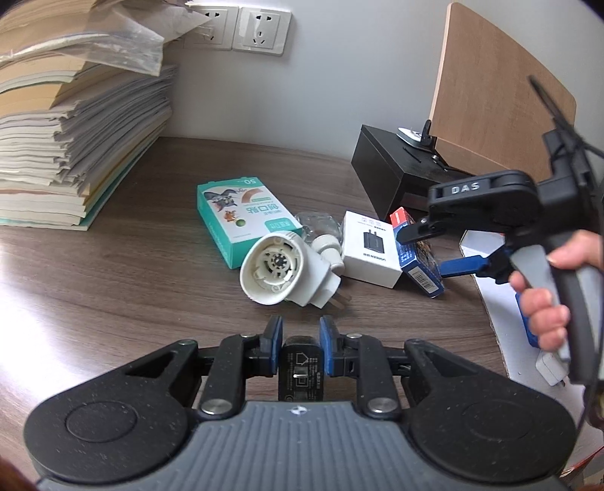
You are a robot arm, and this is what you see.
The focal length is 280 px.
between the black charger plug at [299, 368] and the red-and-blue card box at [424, 277] which is further from camera
the red-and-blue card box
what is distance of the teal plaster box at [241, 215] to the camera
24.7 cm
Estimate how far from the lens the white charger box at [372, 249] is.
26.1 cm
